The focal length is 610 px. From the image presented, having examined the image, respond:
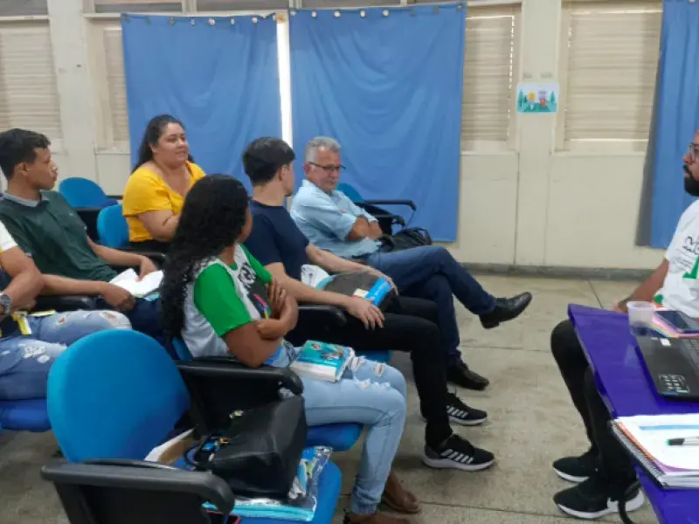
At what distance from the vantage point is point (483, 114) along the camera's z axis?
441 cm

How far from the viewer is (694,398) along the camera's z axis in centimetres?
118

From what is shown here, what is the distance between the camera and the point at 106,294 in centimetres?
218

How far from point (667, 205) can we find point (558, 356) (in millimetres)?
2664

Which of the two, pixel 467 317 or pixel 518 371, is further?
pixel 467 317

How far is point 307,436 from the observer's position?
1586 millimetres

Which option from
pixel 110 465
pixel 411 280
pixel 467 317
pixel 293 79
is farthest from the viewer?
pixel 293 79

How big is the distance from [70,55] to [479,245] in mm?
3490

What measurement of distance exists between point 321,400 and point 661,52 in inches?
143

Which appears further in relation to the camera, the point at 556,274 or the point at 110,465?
the point at 556,274

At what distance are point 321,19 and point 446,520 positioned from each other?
349 cm

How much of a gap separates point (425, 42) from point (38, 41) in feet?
10.0

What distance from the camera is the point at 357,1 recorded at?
4.43 metres

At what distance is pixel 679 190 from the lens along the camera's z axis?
4.08 m

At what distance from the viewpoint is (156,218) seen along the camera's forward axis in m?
2.70

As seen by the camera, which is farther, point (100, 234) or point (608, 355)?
point (100, 234)

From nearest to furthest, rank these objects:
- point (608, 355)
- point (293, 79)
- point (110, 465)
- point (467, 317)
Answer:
point (110, 465) → point (608, 355) → point (467, 317) → point (293, 79)

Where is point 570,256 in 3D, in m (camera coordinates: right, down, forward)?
(1.64, -0.04, 4.49)

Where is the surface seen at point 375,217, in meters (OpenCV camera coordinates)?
(0.15, -0.27, 3.56)

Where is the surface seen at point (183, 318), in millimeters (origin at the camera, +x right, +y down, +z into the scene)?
(-435, 147, 1582)

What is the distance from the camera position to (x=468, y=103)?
441cm

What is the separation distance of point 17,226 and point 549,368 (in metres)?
2.43

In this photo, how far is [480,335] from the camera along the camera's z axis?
3398 mm
